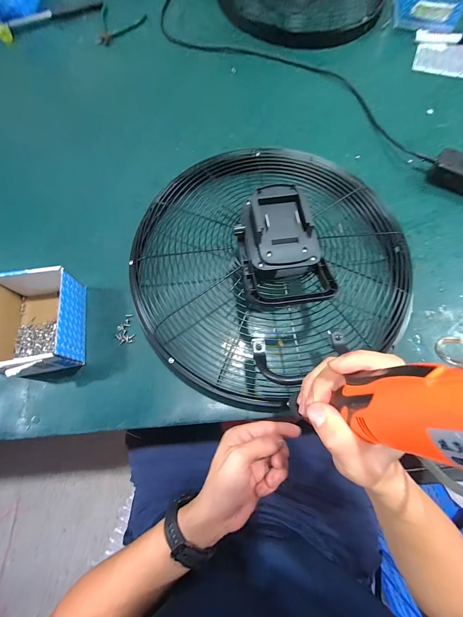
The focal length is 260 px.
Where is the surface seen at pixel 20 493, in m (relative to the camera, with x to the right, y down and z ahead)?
(-0.760, 0.665, 0.935)

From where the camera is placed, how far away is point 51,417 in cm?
36.1

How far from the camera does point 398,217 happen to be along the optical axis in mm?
490

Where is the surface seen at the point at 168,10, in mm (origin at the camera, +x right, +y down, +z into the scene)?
(-157, -739, 644)

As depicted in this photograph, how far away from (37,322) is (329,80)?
0.773 meters

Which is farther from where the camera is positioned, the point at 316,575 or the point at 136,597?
the point at 316,575

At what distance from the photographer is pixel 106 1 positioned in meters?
0.638

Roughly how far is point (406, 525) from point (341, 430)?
0.148 metres

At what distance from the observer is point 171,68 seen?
0.597 m

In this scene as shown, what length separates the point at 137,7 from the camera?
64.2 cm

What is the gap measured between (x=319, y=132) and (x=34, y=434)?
73.8 cm

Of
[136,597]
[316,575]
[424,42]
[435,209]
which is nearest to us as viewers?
[136,597]

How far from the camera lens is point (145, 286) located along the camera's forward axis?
42.1 centimetres

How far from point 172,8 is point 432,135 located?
2.271 ft

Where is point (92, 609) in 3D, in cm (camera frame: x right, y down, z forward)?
(-14.4, 31.0, 26.8)

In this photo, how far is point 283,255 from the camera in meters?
0.331

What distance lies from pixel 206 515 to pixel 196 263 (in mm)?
342

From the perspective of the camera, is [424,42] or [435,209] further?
[424,42]

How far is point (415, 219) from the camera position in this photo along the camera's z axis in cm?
48.4

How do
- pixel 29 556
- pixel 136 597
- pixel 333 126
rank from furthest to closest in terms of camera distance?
pixel 29 556 → pixel 333 126 → pixel 136 597

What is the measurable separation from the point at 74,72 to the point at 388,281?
2.593 ft

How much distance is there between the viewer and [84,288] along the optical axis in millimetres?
424

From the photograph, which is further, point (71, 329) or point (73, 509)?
point (73, 509)
